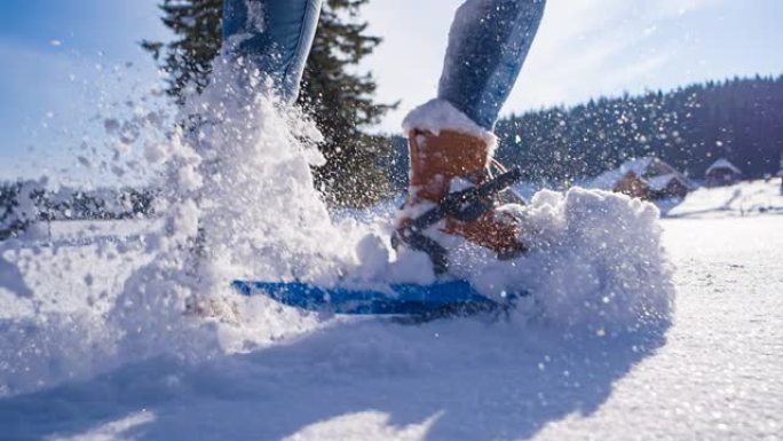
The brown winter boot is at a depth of 41 in.
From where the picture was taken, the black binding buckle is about 40 in away.
